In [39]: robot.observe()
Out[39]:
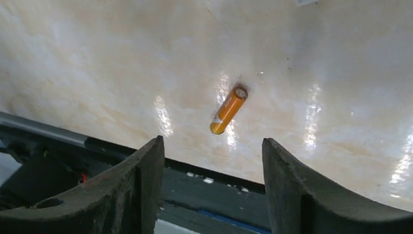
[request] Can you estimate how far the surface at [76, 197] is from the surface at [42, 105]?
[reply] It's about 27.1 cm.
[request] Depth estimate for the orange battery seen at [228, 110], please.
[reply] Depth: 19.3 cm.
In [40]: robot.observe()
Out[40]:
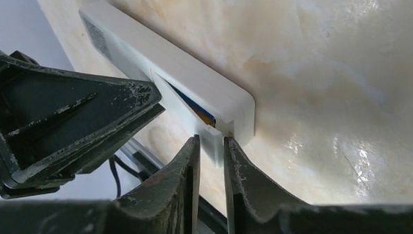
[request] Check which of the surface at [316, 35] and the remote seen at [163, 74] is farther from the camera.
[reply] It would be the remote seen at [163, 74].
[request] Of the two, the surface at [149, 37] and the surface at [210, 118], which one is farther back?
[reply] That would be the surface at [149, 37].
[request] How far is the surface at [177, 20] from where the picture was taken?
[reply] Roughly 16.0 cm.
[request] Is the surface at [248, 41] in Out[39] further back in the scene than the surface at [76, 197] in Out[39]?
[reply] yes
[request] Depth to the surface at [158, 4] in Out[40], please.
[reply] That's 16.6 cm.
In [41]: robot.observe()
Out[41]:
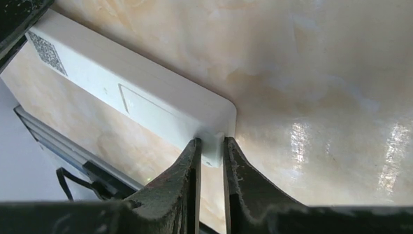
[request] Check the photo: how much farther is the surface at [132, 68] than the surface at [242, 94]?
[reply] I'd say 2.1 cm.
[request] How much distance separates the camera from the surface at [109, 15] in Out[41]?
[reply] 16.4 cm.
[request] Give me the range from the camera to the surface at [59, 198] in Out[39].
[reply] The camera is 8.0 cm from the surface at [59, 198] in Out[39].
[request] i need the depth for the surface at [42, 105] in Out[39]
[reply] Depth: 31.3 cm.
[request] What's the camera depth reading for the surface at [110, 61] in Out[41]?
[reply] 16.1 cm from the camera.
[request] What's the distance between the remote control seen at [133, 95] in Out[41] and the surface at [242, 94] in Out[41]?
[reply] Just about 5.7 cm.
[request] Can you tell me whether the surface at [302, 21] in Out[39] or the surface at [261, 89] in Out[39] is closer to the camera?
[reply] Going with the surface at [302, 21] in Out[39].
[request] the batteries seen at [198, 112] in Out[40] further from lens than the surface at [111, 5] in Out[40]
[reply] no
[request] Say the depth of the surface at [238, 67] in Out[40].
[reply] That's 14.0 cm.
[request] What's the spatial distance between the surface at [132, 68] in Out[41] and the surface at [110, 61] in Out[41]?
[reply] Around 1.3 cm, point to point.
